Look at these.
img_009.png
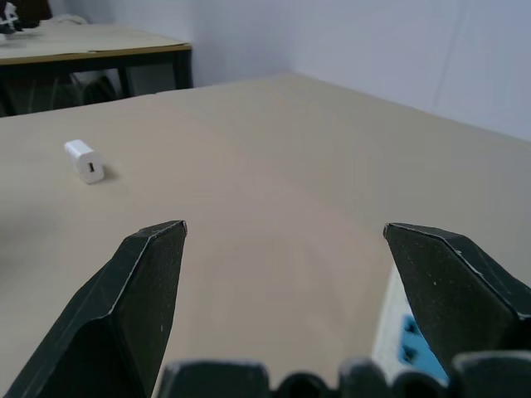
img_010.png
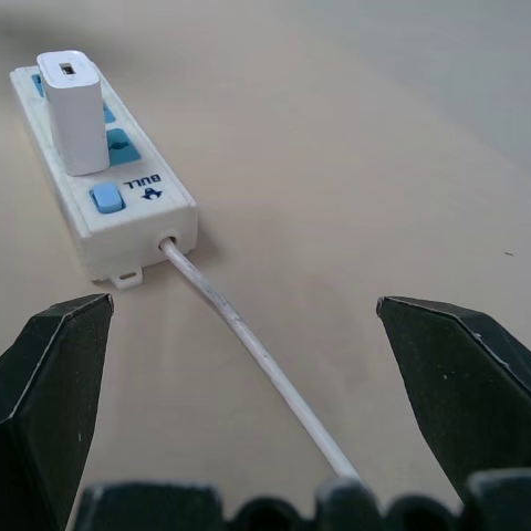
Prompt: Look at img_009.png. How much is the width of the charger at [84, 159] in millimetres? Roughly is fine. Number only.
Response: 29

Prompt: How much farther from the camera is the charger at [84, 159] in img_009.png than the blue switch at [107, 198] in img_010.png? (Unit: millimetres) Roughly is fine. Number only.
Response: 173

